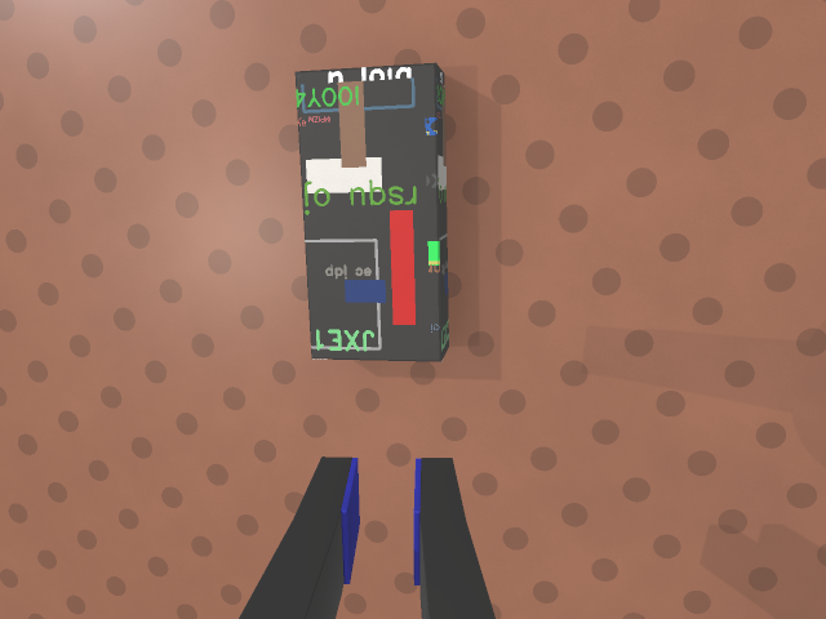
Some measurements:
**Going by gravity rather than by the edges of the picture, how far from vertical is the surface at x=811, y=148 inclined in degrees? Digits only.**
90

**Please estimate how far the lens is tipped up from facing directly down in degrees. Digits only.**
15

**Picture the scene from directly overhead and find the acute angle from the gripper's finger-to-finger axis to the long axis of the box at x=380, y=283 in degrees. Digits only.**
88

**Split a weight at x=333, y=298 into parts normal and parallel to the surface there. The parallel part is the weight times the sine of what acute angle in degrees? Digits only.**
0

